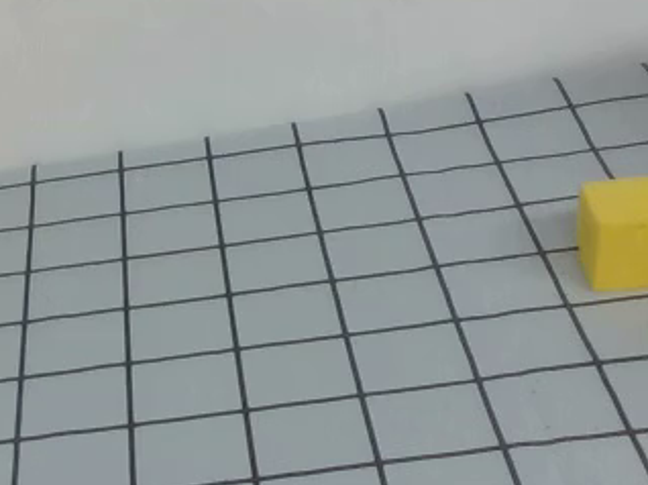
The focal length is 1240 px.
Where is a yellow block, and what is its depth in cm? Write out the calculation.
Location: (630, 233)
Endpoints: (631, 178), (631, 292)
Size in the image = 292 − 178 = 114 px
True size ≈ 5.3 cm
Distance = focal length × true size / size in the image = 1240 × 5.3 / 114 = 57.6 cm
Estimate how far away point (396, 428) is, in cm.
52.7
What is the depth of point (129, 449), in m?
0.537
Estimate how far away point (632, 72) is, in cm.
73.2
